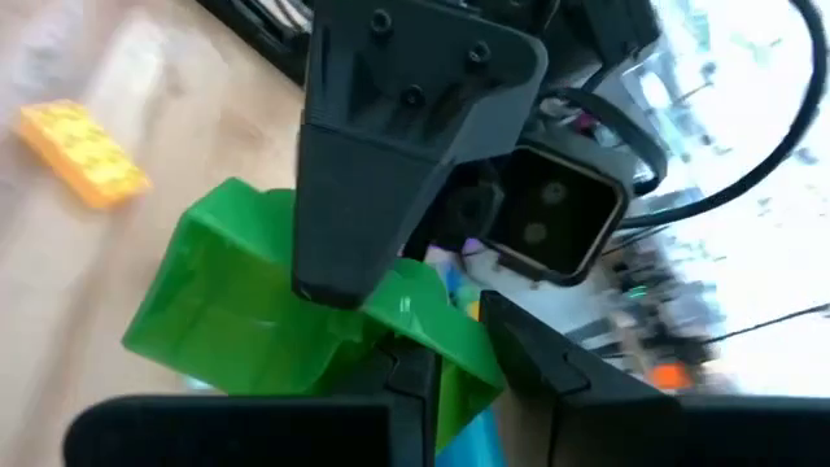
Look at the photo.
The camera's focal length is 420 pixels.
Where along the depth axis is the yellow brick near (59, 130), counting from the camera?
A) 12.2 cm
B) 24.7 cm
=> B)
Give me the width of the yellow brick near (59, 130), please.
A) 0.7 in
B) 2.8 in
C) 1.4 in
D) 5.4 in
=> C)
